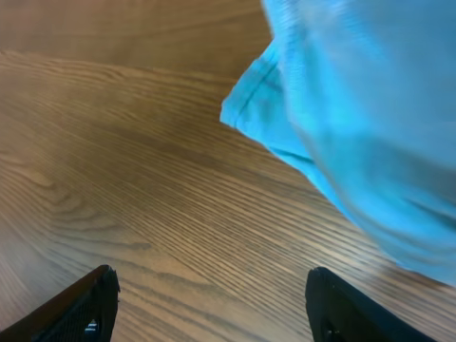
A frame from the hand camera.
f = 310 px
How far forward until the jaws are level with the blue cloth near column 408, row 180? about 3.3 in
Estimate the left/right move needed to align the gripper with the blue cloth. 4.4 in right
